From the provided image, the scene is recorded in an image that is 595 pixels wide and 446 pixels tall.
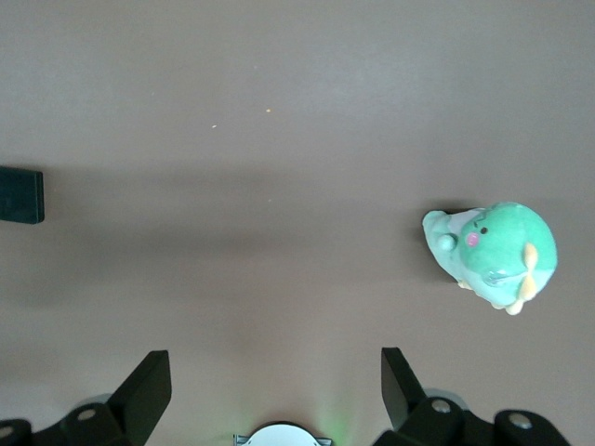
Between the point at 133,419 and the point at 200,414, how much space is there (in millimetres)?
645

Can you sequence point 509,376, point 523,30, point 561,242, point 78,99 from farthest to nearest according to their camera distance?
point 509,376 → point 561,242 → point 78,99 → point 523,30

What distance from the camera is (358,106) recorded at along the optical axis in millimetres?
518

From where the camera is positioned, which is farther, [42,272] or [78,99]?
[42,272]

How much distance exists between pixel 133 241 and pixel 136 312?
0.131m

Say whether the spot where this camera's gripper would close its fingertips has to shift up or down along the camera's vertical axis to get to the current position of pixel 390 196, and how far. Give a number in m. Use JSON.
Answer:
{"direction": "up", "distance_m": 0.103}

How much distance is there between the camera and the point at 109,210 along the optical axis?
568 mm

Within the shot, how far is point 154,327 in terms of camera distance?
2.050 ft

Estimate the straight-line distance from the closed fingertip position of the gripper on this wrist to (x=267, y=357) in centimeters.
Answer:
50.7

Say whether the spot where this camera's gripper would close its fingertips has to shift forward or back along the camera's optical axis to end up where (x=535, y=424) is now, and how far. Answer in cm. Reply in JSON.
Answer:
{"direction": "back", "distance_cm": 7.1}

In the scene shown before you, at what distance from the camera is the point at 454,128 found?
523mm

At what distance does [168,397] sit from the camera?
152 mm

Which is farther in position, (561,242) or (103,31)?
(561,242)

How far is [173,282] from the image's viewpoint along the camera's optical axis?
600 mm

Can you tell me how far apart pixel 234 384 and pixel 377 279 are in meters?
0.325

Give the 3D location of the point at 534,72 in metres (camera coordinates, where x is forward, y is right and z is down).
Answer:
(0.500, 0.329, -0.214)

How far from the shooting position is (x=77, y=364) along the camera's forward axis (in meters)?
0.650

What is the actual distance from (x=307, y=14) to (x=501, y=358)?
25.29 inches

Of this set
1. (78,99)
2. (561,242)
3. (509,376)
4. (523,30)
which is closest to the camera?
(523,30)

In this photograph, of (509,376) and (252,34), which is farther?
(509,376)

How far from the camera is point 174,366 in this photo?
0.646 m

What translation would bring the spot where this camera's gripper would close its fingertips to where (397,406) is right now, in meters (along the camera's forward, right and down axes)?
(-0.038, 0.045, 0.004)

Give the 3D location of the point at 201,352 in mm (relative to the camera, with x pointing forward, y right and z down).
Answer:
(637, -175, 228)

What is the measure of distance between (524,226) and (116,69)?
1.866 feet

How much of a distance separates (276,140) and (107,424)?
0.471m

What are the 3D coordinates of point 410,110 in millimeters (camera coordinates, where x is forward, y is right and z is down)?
(518, 160, -165)

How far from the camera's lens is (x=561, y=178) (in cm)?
54.1
